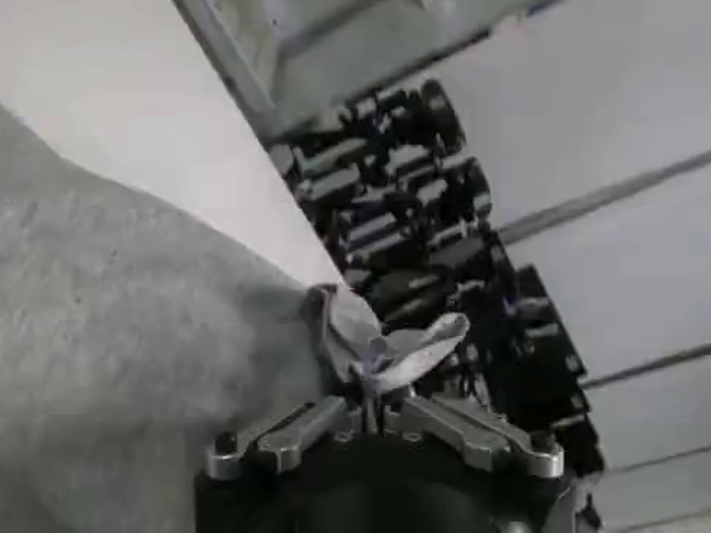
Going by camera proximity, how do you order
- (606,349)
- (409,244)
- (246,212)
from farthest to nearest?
(606,349), (409,244), (246,212)

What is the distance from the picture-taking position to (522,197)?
185.3cm

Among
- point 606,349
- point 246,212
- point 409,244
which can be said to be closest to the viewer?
point 246,212

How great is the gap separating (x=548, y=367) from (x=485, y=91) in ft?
3.161

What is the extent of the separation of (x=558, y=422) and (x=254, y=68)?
5.713 ft

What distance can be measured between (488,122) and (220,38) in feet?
3.526

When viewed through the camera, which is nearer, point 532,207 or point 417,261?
point 417,261

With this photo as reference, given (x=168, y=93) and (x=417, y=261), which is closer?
(x=168, y=93)

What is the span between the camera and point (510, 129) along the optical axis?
65.18 inches

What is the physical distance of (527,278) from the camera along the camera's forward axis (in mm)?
2044

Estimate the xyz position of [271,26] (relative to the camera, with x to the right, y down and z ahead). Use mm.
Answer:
(-199, -565, 1124)

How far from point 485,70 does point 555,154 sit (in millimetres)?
446

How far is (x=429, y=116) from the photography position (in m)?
1.082

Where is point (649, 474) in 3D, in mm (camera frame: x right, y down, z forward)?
(2048, 1449, 3353)

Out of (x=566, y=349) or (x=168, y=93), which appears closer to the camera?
(x=168, y=93)

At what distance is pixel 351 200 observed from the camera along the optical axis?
1046 mm

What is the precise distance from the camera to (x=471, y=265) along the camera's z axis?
1.461 meters

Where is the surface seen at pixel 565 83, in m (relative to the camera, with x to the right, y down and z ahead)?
(0.680, -0.594, 1.572)

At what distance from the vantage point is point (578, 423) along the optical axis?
1.934m

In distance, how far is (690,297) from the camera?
2318 millimetres

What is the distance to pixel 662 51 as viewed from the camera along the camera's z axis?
5.060 feet

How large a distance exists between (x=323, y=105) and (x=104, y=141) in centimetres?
57.1

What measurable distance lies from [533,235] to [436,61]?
4.392 ft
